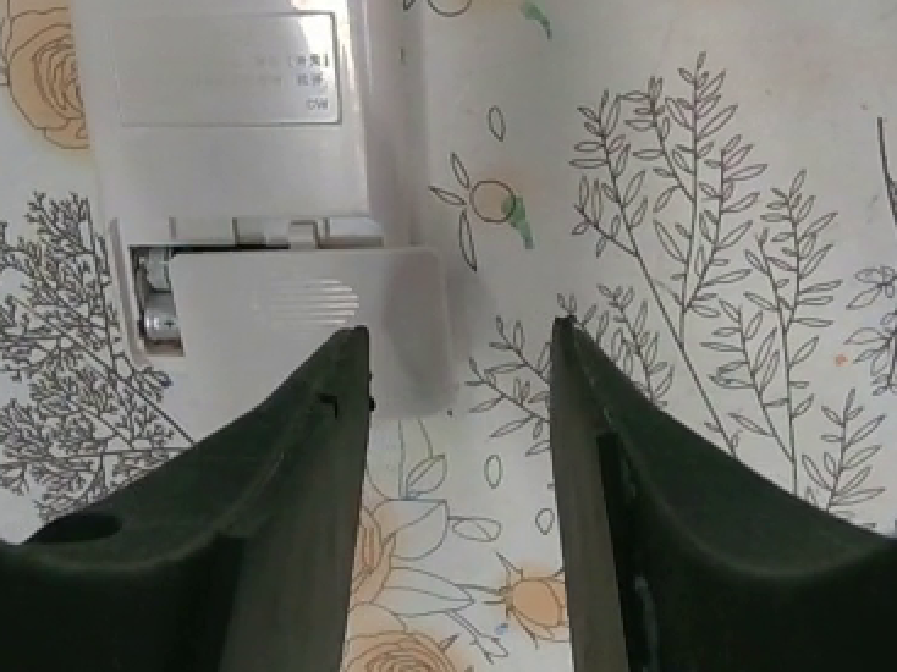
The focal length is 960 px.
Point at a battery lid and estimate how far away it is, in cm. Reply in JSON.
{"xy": [257, 311], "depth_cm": 16.8}
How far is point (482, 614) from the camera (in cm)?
20.7
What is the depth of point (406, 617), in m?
0.209
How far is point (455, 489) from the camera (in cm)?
19.7
